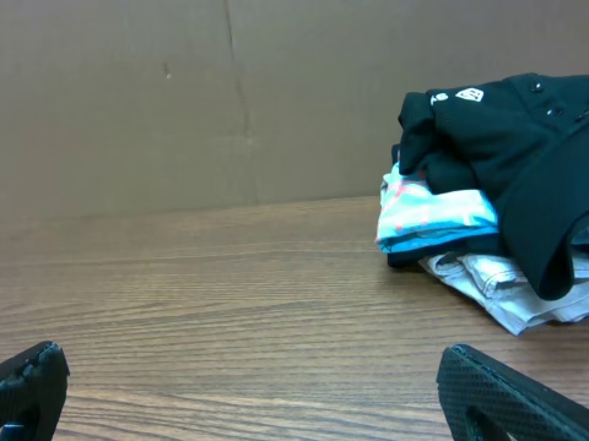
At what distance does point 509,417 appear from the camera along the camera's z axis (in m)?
0.07

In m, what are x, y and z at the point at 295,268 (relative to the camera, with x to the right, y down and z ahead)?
(-0.001, 0.056, 0.465)

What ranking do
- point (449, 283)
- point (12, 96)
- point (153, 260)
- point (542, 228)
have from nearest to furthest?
point (542, 228) → point (449, 283) → point (153, 260) → point (12, 96)

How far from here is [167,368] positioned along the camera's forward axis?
34.3 centimetres

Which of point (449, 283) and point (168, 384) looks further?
point (449, 283)

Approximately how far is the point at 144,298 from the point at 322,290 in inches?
7.92

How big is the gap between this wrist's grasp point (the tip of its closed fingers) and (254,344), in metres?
0.28

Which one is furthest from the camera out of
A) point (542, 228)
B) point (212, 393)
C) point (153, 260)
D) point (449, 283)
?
point (153, 260)

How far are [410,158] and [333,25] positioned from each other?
220 millimetres

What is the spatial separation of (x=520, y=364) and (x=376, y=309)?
0.12 m

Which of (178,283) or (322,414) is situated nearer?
(322,414)

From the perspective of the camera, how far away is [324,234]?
530 mm

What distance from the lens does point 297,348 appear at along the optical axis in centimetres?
35.2

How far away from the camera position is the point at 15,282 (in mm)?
500

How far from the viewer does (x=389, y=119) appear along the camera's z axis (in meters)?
0.56

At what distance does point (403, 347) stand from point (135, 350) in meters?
0.24

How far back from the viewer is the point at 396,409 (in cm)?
29.0

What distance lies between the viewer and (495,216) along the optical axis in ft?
1.10

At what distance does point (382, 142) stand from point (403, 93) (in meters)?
0.07

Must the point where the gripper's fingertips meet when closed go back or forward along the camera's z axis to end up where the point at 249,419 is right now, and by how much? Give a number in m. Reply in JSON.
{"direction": "forward", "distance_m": 0.197}

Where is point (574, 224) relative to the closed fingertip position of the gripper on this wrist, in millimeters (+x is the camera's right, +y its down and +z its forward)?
(185, -32, 174)

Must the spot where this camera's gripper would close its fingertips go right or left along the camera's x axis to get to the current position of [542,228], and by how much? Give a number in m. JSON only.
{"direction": "right", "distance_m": 0.175}

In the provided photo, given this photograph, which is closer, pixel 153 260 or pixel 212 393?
pixel 212 393

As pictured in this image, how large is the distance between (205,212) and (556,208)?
48.2cm

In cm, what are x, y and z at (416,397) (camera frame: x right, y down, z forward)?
(8.8, 12.9, 29.9)

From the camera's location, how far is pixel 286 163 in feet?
1.99

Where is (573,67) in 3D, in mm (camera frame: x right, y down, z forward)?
(340, -187, 523)
